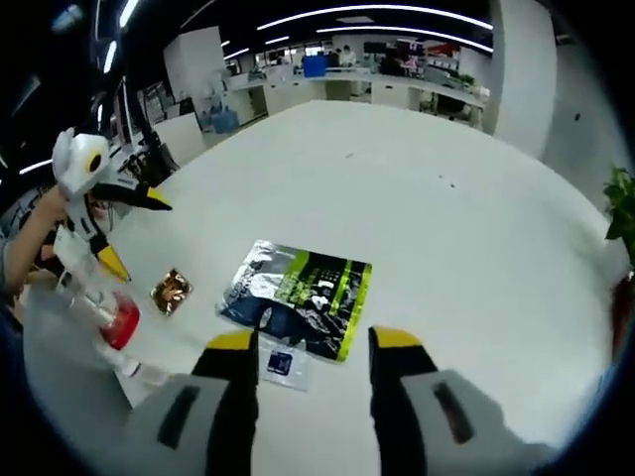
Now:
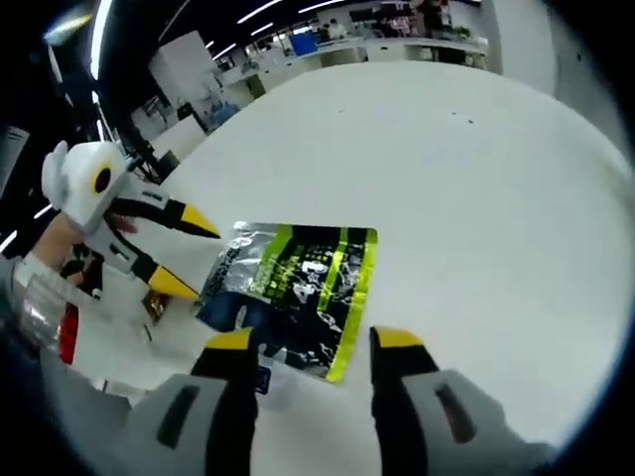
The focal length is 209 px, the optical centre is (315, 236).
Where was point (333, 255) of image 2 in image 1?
[341, 278]
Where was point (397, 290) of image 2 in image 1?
[383, 305]
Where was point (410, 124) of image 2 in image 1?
[403, 183]
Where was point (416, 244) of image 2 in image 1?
[397, 277]
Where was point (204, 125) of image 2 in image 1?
[201, 125]
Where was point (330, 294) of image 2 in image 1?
[338, 304]
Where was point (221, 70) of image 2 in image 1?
[230, 74]
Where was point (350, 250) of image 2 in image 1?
[352, 276]
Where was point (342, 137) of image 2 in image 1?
[349, 184]
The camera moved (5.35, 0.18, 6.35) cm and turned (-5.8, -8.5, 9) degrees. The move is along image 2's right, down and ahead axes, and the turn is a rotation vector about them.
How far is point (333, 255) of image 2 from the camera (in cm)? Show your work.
In image 1: (341, 278)
Lens distortion: small
With the camera's turn undone = (341, 278) rotated by (5.8, 8.5, -9) degrees = (377, 250)
Shift in x = 377 - 333 = 44 px
Pixels from centre = 377 - 315 = 62 px
Depth = (focal length * move right - pixels from centre * move ahead) / shift = (209 * 5.35 - 62 * 6.35) / 44 = (1118.15 - 393.7) / 44 = 724.45 / 44 = 16.5 cm
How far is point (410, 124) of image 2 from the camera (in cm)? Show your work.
In image 1: (403, 183)
Lens distortion: too large to triangulate
Estimated depth ~ 24.1 cm
